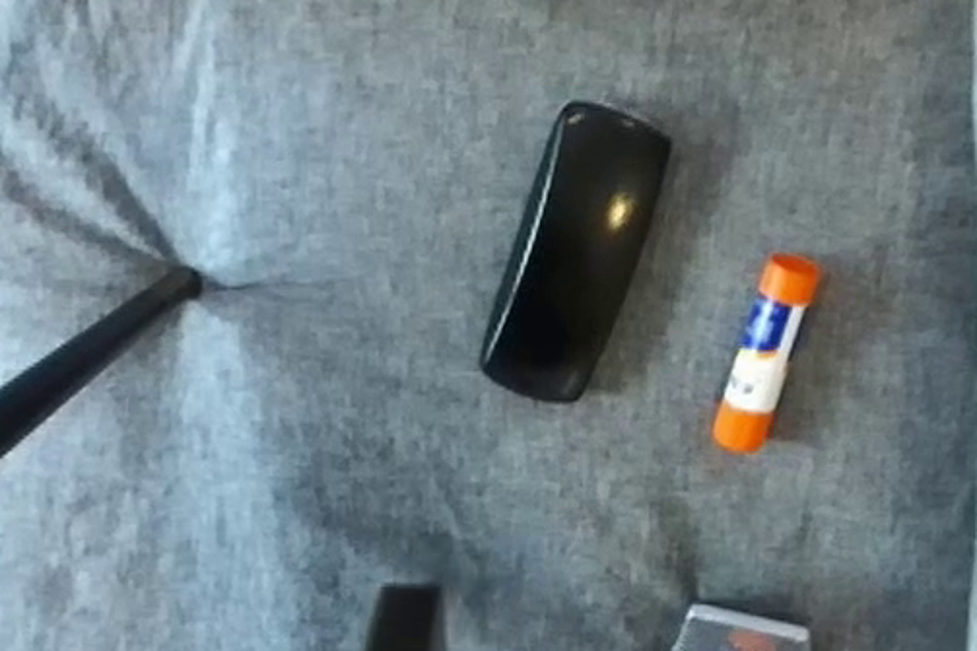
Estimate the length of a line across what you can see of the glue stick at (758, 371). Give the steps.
Physical span ≈ 10.7 cm
Endpoints: (733, 449), (797, 255)
Apparent span = √((797 - 733)² + (449 - 255)²) = 204 px
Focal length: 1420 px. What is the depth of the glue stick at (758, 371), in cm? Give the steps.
Distance = focal length × physical span / apparent span = 1420 × 10.7 / 204 = 74.5 cm
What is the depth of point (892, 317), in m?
0.742
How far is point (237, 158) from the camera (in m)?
0.783
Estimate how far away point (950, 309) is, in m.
0.737
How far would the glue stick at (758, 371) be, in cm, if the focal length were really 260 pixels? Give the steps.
Distance = focal length × physical span / apparent span = 260 × 10.7 / 204 = 13.6 cm
